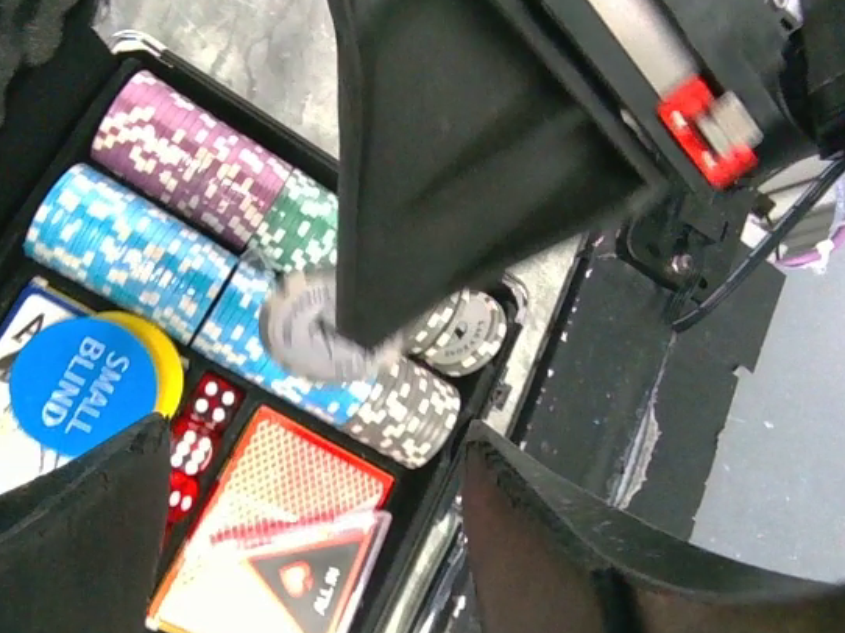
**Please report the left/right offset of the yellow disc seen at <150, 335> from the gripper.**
About 6.7 centimetres to the left, I think.

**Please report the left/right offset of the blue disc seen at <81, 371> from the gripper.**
About 8.7 centimetres to the left, I think.

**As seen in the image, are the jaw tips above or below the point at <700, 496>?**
The jaw tips appear above the point at <700, 496> in the image.

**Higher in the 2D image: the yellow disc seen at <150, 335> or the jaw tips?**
The yellow disc seen at <150, 335> is higher in the 2D image.

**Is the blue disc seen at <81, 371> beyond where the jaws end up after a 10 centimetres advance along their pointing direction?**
No

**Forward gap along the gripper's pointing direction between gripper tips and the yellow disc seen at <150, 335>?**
It's 8.1 centimetres.

